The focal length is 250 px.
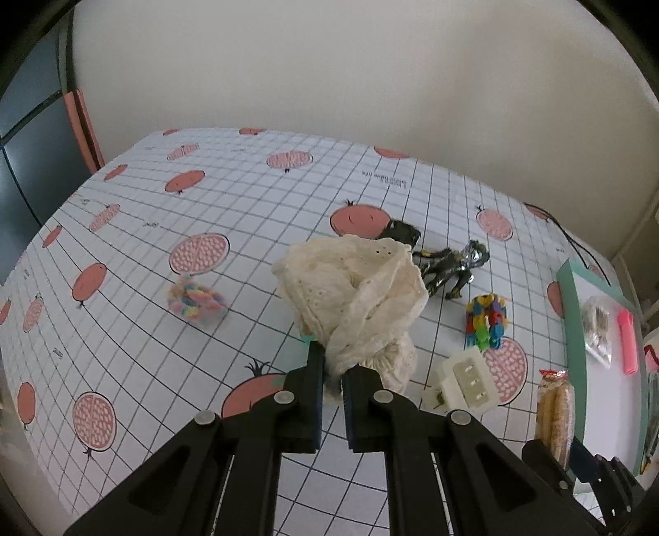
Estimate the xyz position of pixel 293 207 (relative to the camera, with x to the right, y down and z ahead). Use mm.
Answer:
(-41, -91, 289)

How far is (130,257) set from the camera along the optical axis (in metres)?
0.240

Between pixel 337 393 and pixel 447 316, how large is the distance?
0.480 ft

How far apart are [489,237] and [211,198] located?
371mm

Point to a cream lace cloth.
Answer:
(354,297)

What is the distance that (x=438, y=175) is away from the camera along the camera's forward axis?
355 millimetres

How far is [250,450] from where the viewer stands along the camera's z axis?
0.179 feet

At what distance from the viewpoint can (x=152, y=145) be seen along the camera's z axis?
0.459 metres

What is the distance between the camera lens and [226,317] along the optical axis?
0.668 ft

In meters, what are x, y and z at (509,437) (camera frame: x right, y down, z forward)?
(0.153, 0.128, 0.142)

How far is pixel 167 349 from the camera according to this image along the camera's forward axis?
0.598 feet

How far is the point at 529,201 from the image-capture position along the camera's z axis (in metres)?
0.390

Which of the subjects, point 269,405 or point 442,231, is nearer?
point 269,405

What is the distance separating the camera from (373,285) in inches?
4.35

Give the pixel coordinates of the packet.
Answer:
[554, 412]

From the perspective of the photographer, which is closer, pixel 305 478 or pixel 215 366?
pixel 305 478

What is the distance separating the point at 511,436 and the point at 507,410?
0.025 m

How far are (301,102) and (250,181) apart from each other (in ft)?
0.902

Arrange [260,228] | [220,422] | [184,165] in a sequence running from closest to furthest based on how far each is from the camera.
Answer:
[220,422] → [260,228] → [184,165]
